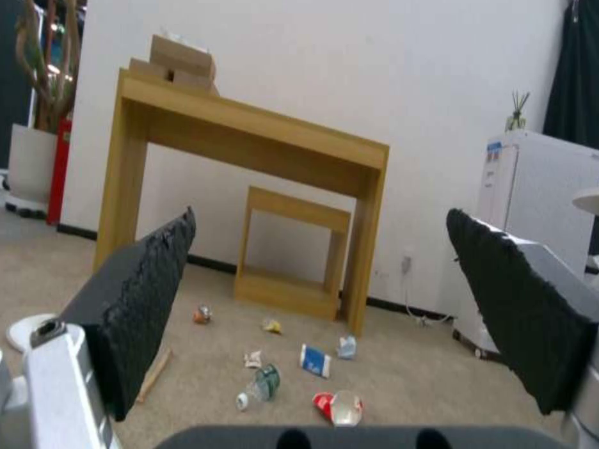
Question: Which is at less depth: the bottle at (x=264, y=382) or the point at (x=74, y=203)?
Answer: The bottle at (x=264, y=382) is closer.

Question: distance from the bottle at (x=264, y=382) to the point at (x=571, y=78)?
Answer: 9.5 feet

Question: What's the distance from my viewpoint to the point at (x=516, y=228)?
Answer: Depth: 5.7 feet.

